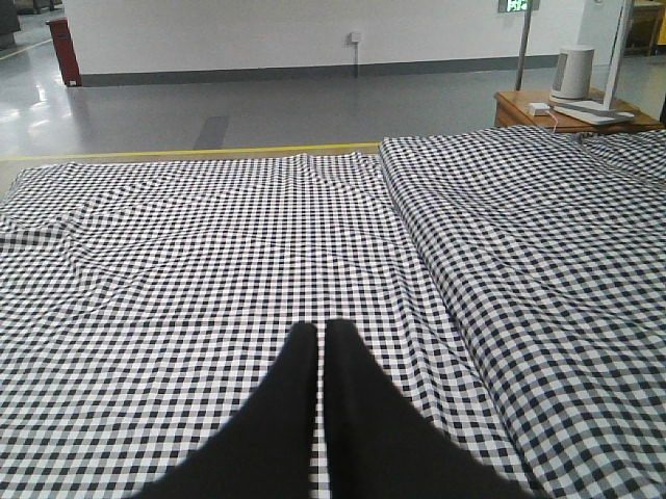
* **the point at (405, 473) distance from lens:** 6 centimeters
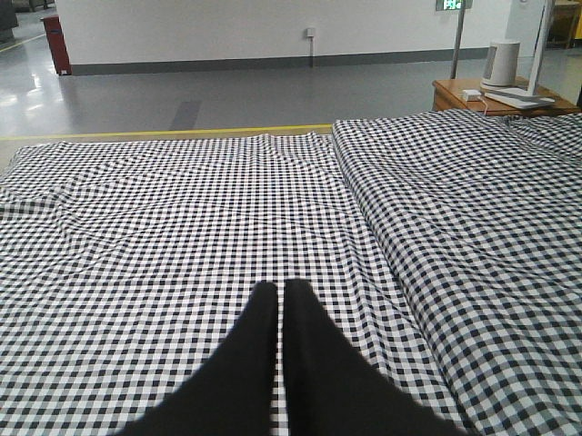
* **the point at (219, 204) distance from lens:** 111 centimeters
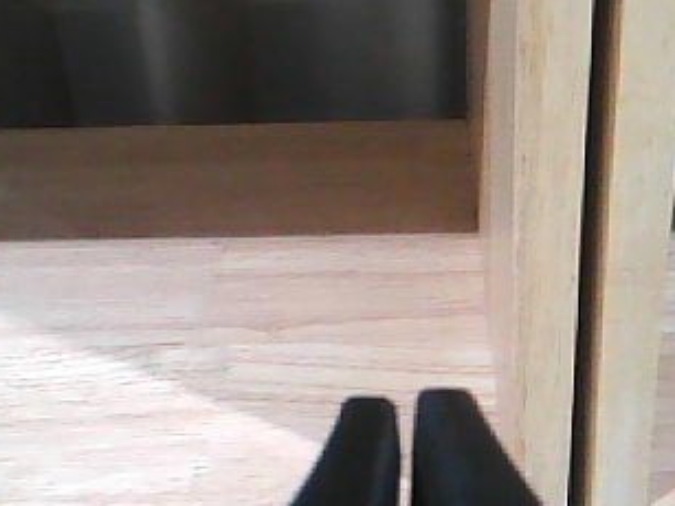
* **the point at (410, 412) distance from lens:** 11 centimeters
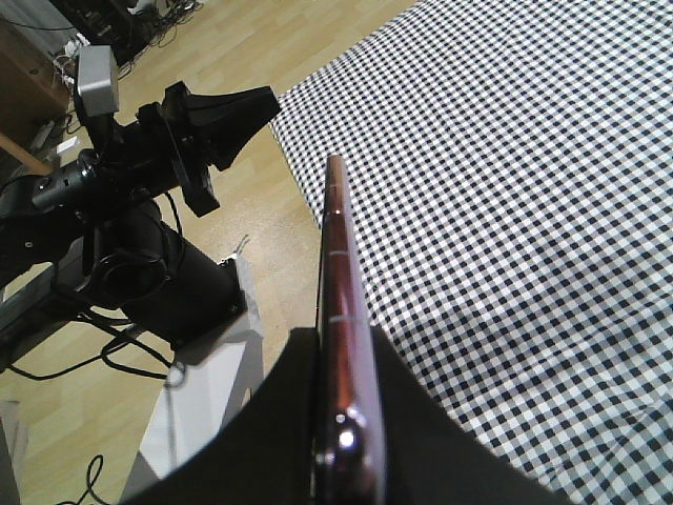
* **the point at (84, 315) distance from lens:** 48 centimeters
